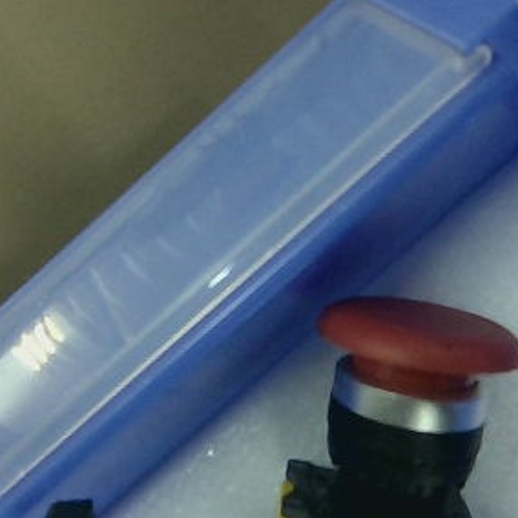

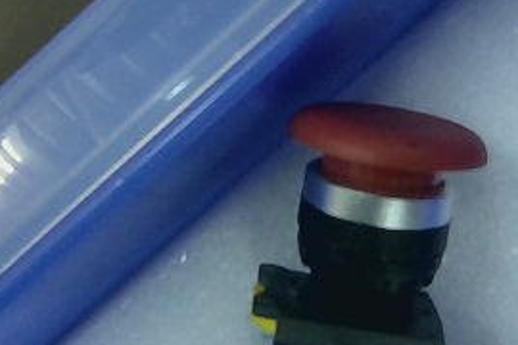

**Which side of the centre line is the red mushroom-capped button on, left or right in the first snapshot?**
right

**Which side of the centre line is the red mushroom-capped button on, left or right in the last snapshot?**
right

